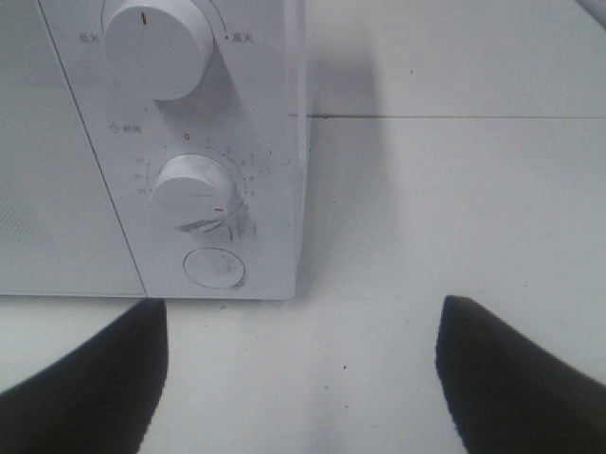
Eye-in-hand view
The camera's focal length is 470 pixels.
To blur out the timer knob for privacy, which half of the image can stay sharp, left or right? Right
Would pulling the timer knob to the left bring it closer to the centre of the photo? No
